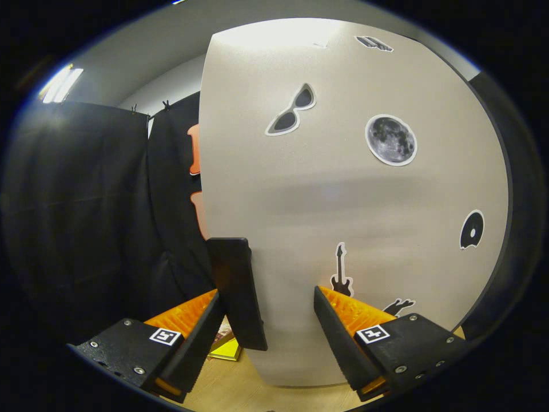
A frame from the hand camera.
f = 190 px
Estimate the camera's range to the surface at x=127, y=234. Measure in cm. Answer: ~60.7 centimeters
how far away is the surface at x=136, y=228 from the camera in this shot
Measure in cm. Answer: ~64.3 centimeters
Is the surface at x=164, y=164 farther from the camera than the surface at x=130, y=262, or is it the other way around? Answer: The surface at x=164, y=164
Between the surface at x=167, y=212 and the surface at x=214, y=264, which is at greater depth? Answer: The surface at x=167, y=212
